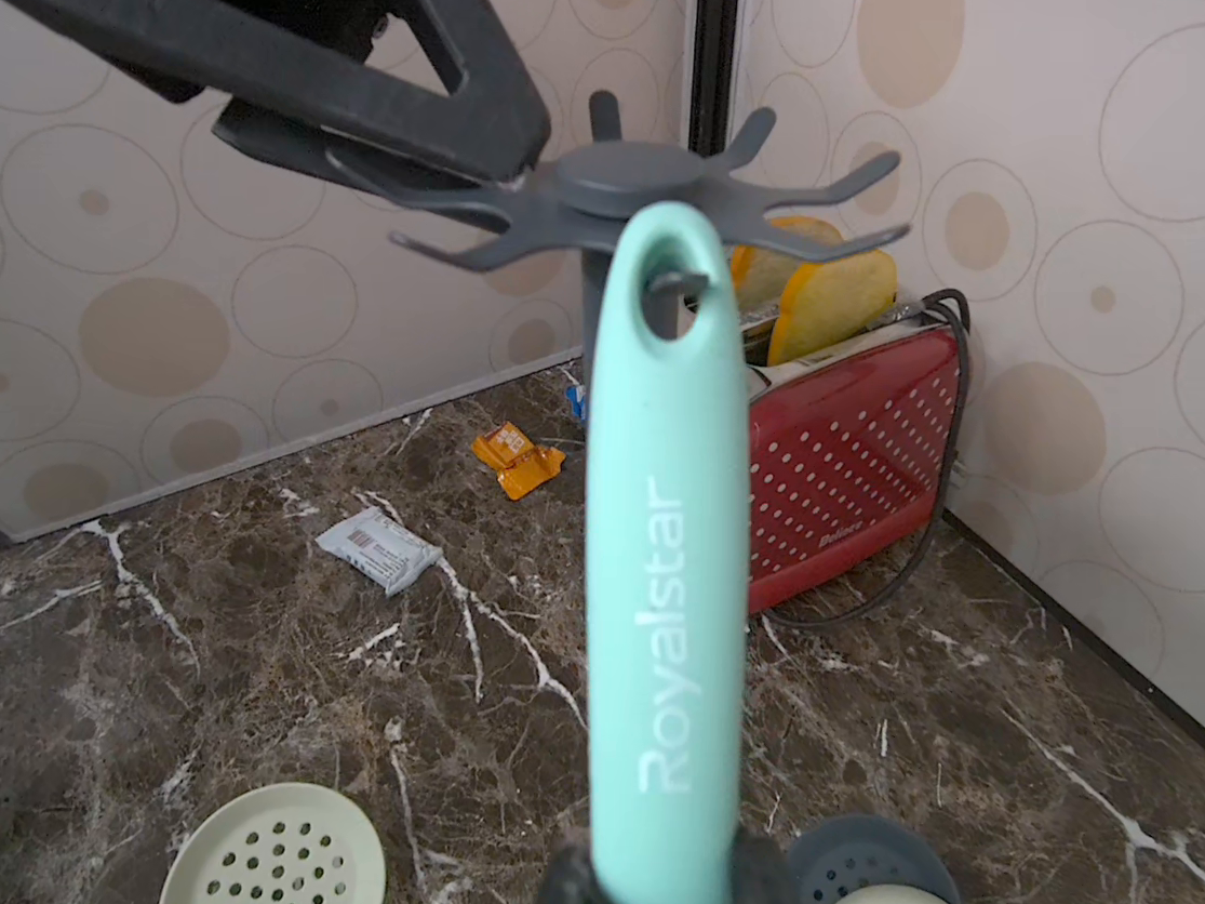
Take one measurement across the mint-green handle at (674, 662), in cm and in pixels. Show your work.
Physical span ≈ 1.9 cm
Endpoints: (588, 662), (744, 662)
Span in the image = 744 - 588 = 156 px
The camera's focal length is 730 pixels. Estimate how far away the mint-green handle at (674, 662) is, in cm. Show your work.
Depth = focal length · physical span / span in the image = 730 · 1.9 / 156 = 8.9 cm
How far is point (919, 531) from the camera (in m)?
0.630
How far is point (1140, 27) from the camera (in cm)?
44.3
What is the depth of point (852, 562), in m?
0.579
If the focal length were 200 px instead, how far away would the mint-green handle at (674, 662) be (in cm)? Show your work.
Depth = focal length · physical span / span in the image = 200 · 1.9 / 156 = 2.4 cm
